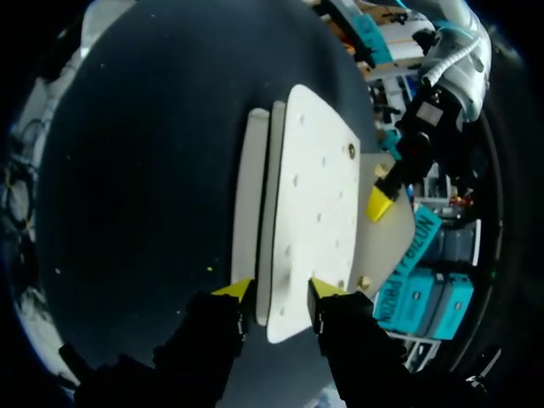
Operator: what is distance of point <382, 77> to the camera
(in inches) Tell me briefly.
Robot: About 87.7 inches.
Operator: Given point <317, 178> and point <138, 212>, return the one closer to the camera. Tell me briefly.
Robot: It's point <138, 212>.
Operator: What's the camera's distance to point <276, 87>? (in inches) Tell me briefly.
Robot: 6.9 inches from the camera.
